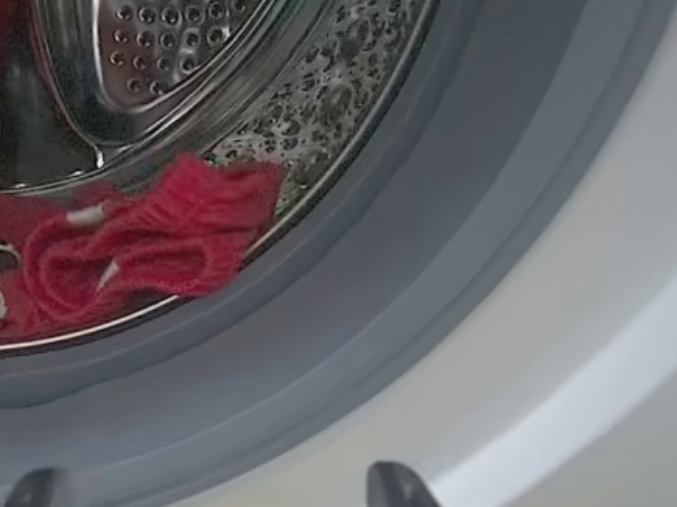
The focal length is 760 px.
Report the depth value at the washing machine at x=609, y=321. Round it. roughly 26cm
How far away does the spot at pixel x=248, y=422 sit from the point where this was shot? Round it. roughly 24cm
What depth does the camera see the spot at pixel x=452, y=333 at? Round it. roughly 24cm
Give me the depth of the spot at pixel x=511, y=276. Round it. roughly 23cm
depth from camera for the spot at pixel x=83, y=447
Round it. roughly 23cm
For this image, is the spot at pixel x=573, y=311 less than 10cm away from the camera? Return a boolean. false
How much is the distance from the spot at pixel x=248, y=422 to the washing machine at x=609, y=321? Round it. roughly 12cm
